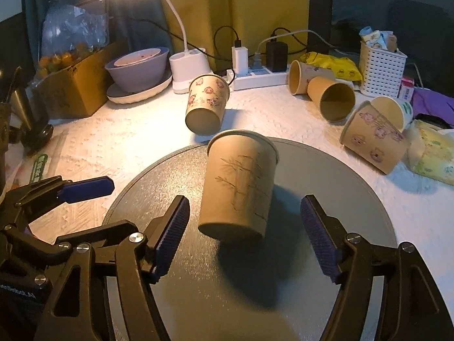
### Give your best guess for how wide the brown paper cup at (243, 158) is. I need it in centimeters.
~5.4 cm

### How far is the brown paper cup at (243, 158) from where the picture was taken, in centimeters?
~15.9 cm

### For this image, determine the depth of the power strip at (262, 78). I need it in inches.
~16.6 in

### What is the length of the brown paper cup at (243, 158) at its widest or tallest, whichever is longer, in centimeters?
~9.2 cm

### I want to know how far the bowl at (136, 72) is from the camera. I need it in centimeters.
~36.8 cm

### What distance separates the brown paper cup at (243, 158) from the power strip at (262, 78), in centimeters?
~30.8 cm

